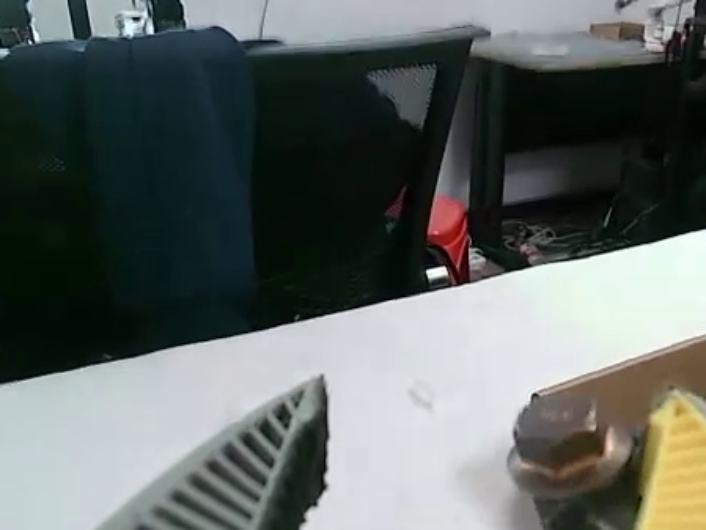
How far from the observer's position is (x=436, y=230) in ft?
5.173

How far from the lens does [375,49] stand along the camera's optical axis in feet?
1.953

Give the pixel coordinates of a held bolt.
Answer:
(569, 442)

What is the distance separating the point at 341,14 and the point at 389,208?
181.6 cm

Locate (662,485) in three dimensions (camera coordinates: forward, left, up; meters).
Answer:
(0.097, -0.042, -0.030)

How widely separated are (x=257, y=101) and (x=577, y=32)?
251.3 centimetres

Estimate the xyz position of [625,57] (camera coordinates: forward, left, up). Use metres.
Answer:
(2.199, -0.856, 0.653)

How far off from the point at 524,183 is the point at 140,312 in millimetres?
2661

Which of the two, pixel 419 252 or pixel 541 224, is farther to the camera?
pixel 541 224

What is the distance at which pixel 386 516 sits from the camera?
337 millimetres

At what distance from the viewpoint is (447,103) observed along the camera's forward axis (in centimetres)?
70.9

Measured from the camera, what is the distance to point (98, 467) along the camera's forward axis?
381mm

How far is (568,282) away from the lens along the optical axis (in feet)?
1.805

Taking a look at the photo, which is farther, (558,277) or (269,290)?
(269,290)

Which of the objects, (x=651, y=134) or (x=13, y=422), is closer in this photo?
(x=13, y=422)

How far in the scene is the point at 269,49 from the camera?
0.534m

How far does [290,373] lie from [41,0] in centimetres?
188.8

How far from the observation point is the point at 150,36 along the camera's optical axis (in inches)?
19.52
